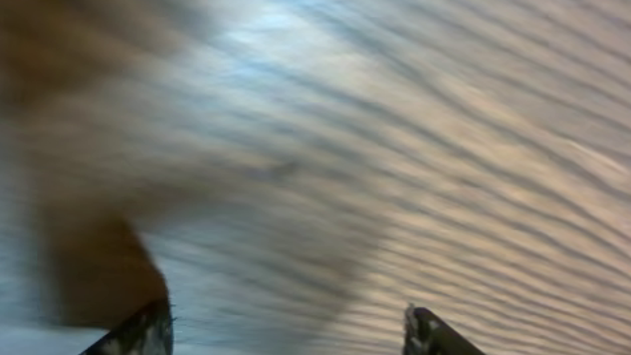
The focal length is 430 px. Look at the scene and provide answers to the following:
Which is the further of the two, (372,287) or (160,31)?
(372,287)

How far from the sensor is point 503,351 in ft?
0.49

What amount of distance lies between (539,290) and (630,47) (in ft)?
0.25

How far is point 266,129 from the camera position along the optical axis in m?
0.09

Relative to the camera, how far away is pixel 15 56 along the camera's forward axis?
6.7cm

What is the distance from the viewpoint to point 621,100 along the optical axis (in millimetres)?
122

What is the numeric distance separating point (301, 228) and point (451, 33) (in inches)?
2.13

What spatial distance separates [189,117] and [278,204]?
0.03 m

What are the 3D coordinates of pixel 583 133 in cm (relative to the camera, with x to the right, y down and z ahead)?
(7.4, -1.2, 12.2)

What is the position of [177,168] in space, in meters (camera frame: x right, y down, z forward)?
(-0.027, -0.002, 0.084)

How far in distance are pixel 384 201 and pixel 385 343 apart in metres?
0.05

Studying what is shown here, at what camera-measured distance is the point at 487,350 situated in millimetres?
147

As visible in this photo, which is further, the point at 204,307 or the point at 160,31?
the point at 204,307

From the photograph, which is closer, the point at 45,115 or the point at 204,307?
the point at 45,115

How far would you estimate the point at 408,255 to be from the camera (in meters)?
0.12

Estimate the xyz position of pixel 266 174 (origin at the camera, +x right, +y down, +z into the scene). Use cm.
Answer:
(-1.0, -0.1, 9.2)

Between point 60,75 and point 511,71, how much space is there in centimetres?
9.6

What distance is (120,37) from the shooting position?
0.07 m

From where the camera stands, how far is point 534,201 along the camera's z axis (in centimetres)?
12.6

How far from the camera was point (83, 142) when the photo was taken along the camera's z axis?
7.6 centimetres
